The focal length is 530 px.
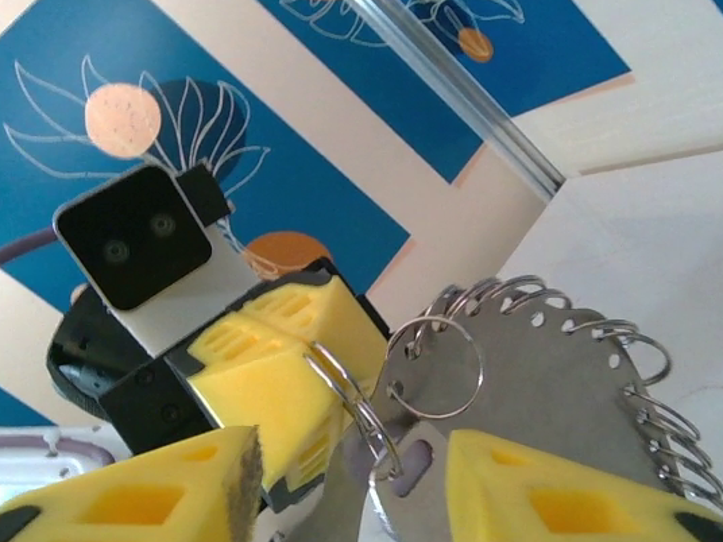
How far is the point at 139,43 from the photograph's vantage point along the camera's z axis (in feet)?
2.38

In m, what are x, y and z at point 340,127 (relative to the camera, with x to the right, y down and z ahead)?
(-0.033, -0.222, 0.817)

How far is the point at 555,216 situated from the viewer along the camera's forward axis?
0.82 metres

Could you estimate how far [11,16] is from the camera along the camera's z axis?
0.68 m

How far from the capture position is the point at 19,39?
679 millimetres

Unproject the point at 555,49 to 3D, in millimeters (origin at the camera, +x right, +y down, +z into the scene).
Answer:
(249, -285, 679)

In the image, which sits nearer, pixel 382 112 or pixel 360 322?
pixel 360 322

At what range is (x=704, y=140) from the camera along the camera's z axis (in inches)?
25.34

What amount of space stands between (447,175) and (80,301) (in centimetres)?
70.8

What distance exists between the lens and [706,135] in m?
0.64

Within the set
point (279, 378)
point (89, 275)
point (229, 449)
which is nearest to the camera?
point (229, 449)

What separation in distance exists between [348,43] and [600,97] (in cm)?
37.6

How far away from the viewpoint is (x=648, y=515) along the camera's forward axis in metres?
0.06

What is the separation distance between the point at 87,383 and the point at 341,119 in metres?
0.64

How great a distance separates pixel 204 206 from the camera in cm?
19.6

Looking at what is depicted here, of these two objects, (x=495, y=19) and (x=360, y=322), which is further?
(x=495, y=19)

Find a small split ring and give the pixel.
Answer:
(437, 368)

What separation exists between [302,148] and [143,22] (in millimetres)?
282

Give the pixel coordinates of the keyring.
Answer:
(480, 378)
